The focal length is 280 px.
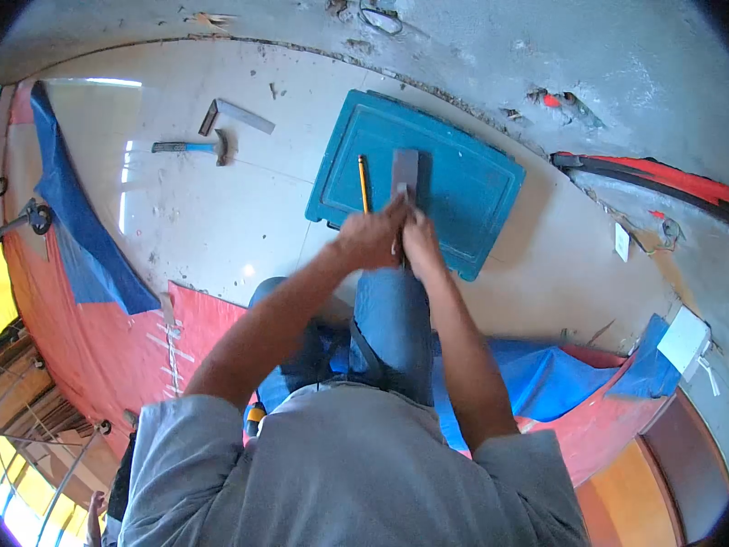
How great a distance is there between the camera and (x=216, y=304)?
78.5cm

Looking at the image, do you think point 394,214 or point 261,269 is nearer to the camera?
point 394,214

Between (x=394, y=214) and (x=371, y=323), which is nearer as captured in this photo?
(x=394, y=214)

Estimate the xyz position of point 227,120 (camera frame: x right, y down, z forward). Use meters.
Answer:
(-0.345, -0.392, 0.576)

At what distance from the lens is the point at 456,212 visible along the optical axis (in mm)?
552

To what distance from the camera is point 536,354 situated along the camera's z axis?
76.7 centimetres

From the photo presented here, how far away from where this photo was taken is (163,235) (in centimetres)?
70.6

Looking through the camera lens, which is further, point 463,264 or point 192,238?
point 192,238

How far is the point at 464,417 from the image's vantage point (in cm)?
36.7

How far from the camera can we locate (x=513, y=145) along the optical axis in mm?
557

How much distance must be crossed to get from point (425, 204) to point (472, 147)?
0.530 feet

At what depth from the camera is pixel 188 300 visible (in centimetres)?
78.4

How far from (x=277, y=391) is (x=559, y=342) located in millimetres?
864

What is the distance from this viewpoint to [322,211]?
57.7cm

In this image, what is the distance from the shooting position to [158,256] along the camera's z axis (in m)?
0.730

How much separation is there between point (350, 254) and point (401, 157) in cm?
23.3

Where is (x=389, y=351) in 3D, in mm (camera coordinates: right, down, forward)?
(48, 150, 524)

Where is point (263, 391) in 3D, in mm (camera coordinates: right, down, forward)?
(-209, 244, 519)

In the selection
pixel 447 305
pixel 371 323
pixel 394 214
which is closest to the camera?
pixel 447 305

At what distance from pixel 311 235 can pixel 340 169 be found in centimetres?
21.2

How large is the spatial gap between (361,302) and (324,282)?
0.668 feet

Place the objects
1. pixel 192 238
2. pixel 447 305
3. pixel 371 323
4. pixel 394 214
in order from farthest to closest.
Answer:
1. pixel 192 238
2. pixel 371 323
3. pixel 394 214
4. pixel 447 305

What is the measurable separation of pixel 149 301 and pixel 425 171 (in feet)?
3.243
